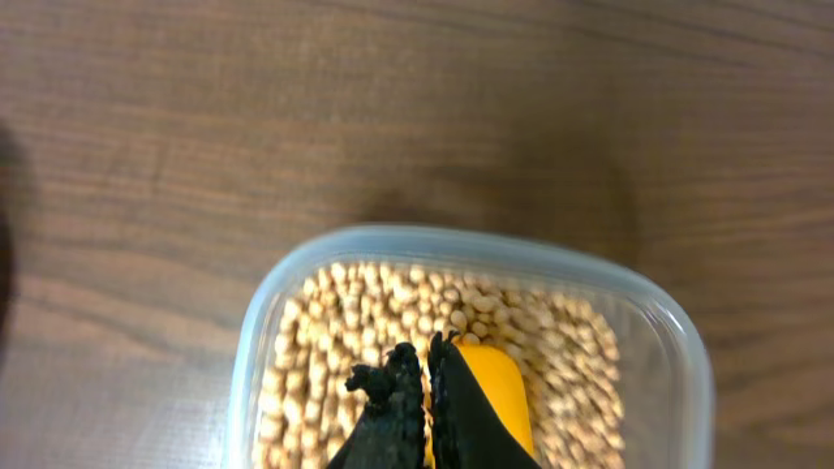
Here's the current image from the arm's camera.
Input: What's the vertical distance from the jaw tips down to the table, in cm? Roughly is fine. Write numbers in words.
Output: Twelve centimetres.
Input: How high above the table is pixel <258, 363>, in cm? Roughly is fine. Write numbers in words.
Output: Seven centimetres.
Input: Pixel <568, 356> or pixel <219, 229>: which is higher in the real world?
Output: Pixel <568, 356>.
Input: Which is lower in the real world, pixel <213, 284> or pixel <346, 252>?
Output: Pixel <213, 284>.
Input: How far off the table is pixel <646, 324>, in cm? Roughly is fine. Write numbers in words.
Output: Six centimetres.
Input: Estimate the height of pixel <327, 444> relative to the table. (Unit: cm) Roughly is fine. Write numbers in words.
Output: Seven centimetres.
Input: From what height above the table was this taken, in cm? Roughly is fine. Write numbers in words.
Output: Twenty-two centimetres.
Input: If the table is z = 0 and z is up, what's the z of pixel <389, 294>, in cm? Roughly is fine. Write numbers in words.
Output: Six centimetres.
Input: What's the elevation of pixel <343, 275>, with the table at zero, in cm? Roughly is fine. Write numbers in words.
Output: Six centimetres.
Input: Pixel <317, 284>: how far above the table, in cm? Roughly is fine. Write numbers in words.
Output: Six centimetres.
